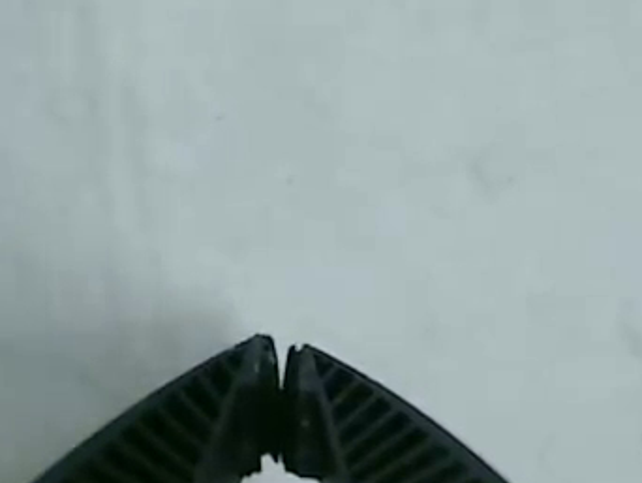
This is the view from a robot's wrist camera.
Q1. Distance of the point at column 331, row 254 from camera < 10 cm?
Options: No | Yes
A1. No

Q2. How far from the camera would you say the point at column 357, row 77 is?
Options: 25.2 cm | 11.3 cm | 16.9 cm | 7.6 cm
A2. 16.9 cm

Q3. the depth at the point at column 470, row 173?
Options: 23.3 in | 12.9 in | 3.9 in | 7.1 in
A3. 7.1 in

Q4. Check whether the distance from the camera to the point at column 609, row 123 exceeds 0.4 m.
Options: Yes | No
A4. No

